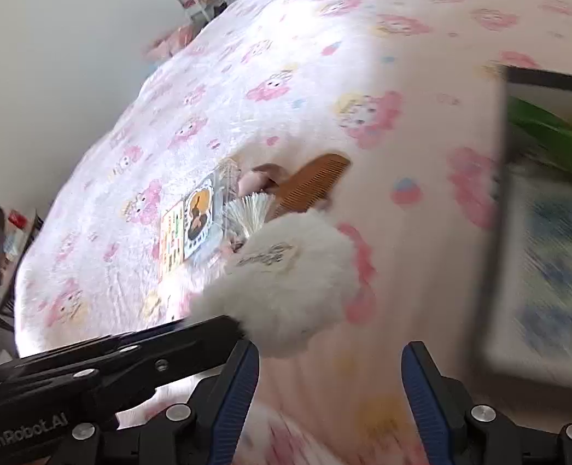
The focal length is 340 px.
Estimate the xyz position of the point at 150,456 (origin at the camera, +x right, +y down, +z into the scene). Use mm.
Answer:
(-32, 48, 58)

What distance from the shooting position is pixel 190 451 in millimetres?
66

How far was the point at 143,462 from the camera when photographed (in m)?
0.056

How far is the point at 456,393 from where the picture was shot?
0.075 m

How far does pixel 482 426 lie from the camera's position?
6.1cm

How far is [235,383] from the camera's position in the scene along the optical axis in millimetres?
90

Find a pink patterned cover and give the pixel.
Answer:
[387,50]

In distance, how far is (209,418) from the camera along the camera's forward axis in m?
0.074

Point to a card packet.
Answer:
[195,220]

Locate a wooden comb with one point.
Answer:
[310, 181]

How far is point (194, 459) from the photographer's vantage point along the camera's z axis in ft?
0.207

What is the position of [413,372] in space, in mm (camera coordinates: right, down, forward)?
(38, 42, 91)

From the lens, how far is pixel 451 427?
6.2 cm
